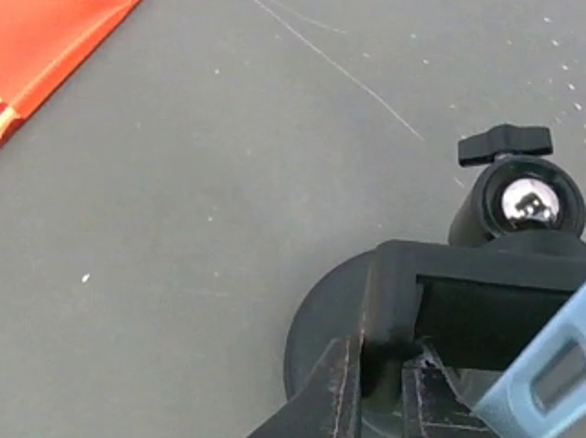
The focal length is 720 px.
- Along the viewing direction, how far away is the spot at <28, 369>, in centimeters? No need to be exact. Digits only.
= 33
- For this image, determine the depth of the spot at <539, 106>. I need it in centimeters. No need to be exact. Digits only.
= 36
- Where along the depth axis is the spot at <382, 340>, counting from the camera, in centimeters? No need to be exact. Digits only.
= 13
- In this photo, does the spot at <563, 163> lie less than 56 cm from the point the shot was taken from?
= yes
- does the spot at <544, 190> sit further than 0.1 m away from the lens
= yes
